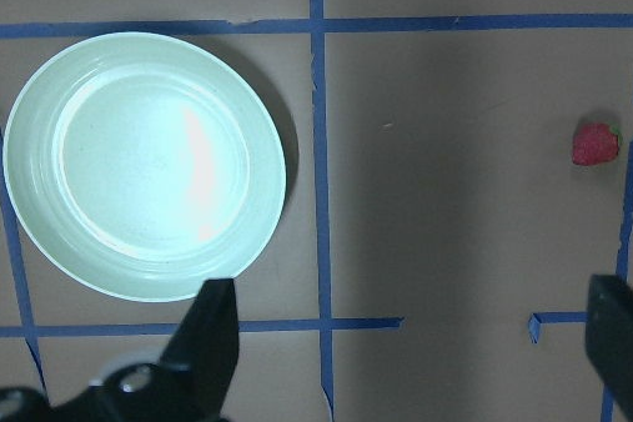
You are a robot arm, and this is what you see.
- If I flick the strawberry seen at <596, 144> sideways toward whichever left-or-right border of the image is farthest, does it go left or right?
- left
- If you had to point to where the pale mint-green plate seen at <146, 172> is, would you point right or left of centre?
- left
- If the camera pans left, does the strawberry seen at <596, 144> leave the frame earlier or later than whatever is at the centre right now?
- earlier
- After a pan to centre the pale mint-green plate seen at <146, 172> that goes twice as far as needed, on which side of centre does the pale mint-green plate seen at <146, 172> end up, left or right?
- right
